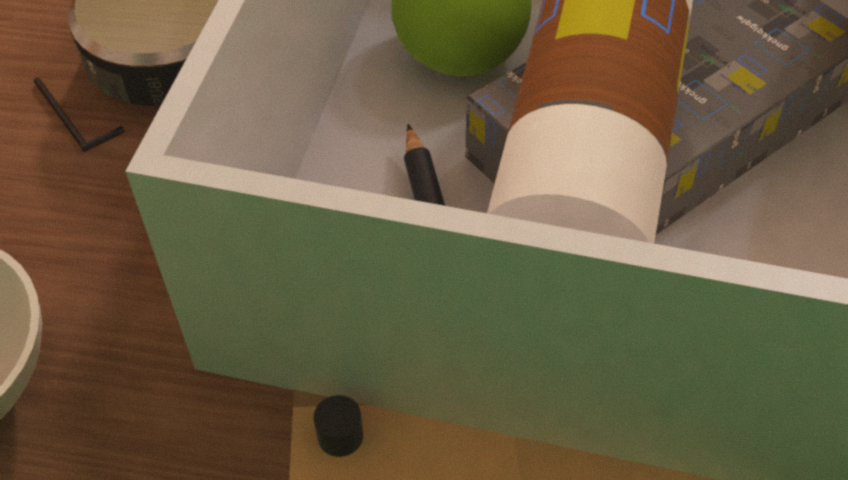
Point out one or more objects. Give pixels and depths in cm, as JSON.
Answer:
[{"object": "cap", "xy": [338, 425], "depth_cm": 40.2}]

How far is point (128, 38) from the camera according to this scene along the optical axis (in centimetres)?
50.5

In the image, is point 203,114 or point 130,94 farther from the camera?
point 130,94

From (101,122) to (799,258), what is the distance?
325mm

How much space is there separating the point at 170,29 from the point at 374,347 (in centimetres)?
20.7

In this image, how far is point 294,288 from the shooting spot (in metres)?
0.372

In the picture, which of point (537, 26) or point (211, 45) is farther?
point (537, 26)

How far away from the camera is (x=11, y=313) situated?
43.8cm

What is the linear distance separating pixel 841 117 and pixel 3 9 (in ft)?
1.395

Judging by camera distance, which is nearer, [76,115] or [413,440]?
[413,440]

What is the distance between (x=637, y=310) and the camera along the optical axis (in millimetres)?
334

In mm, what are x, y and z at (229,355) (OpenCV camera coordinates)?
(-75, 45, 421)

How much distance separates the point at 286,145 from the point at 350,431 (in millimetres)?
136

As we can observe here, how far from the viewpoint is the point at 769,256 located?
463mm

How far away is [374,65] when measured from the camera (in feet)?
1.765

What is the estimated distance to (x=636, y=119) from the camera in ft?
1.257

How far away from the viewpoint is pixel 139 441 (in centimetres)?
41.8

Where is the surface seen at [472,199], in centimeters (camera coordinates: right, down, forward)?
(2.2, -1.8, 48.5)
